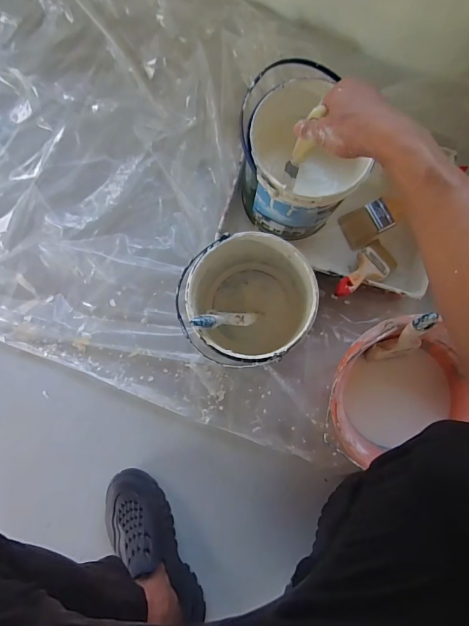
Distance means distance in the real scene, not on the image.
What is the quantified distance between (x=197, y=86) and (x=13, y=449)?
0.796m

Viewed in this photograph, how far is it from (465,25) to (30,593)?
38.60 inches

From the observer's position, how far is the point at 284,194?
1.612ft

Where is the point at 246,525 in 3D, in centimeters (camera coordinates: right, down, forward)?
(2.2, 38.2, 64.0)

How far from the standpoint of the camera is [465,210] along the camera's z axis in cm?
28.8

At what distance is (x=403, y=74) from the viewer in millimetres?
677

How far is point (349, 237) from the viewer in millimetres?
666

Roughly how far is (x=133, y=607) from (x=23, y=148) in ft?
2.682

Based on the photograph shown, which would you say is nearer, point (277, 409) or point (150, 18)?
point (277, 409)

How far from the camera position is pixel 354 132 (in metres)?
0.358

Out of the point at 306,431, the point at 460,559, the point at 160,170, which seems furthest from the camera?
the point at 160,170

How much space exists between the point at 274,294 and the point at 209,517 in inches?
16.67

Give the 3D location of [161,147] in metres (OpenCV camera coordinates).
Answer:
(-0.146, -0.332, 0.711)

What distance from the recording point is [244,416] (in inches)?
25.50

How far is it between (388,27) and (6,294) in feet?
2.990

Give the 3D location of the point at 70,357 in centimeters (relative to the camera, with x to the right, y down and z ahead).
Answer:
(-31.4, 8.4, 67.8)

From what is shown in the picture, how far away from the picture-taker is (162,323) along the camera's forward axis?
0.693m

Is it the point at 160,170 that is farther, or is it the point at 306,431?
the point at 160,170

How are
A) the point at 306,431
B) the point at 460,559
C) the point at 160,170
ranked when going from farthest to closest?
the point at 160,170
the point at 306,431
the point at 460,559

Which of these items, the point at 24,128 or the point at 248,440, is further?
the point at 24,128

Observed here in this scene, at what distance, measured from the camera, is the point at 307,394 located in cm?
64.8

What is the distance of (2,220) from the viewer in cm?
71.2

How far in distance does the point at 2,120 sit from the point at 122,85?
0.262m
